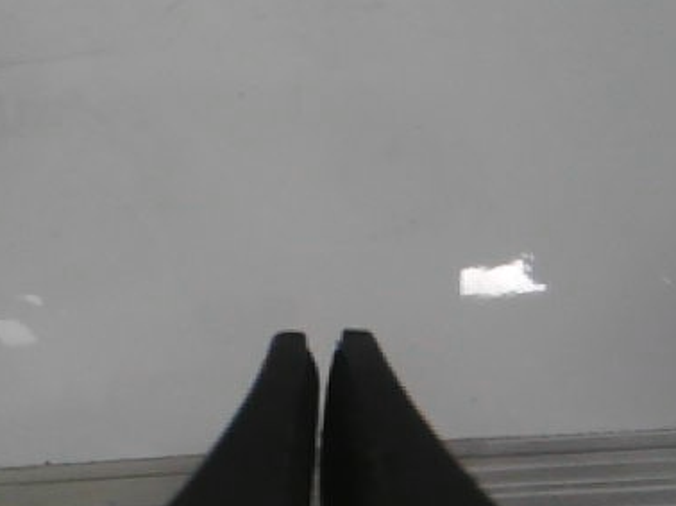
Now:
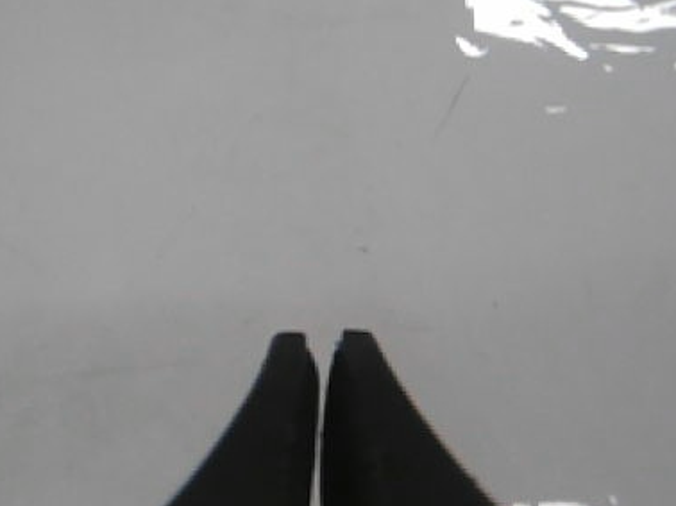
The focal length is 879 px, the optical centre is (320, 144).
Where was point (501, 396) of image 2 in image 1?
[460, 79]
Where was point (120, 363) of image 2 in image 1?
[28, 54]
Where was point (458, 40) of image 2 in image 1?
out of view
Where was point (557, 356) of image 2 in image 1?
[524, 34]
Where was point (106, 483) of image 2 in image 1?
[20, 181]
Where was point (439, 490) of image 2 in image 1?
on the gripper
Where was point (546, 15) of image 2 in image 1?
out of view
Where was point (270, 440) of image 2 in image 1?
on the gripper
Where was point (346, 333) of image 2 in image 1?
on the gripper
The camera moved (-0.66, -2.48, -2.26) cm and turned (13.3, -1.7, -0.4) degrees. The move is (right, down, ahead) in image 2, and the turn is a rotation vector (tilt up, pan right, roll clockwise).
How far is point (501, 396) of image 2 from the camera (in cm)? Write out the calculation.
In image 1: (460, 79)
Lens distortion: small
Without the rotation = (460, 79) rotated by (-13.3, 1.7, 0.4) degrees = (488, 286)
Parallax in y = 286 - 396 = -110 px
Pixels from centre = 286 - 144 = 142 px
Depth = (focal length × move down - pixels from centre × move ahead) / parallax = (879 × (-2.48) - 142 × (-2.26)) / (-110) = (-2179.92 - (-320.92)) / (-110) = -1859 / (-110) = 16.9 cm
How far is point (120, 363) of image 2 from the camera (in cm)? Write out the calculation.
In image 1: (28, 54)
Lens distortion: small
Without the rotation = (28, 54) rotated by (-13.3, 1.7, 0.4) degrees = (56, 257)
Parallax in y = 257 - 363 = -106 px
Pixels from centre = 257 - 144 = 113 px
Depth = (focal length × move down - pixels from centre × move ahead) / parallax = (879 × (-2.48) - 113 × (-2.26)) / (-106) = (-2179.92 - (-255.38)) / (-106) = -1924.54 / (-106) = 18.2 cm
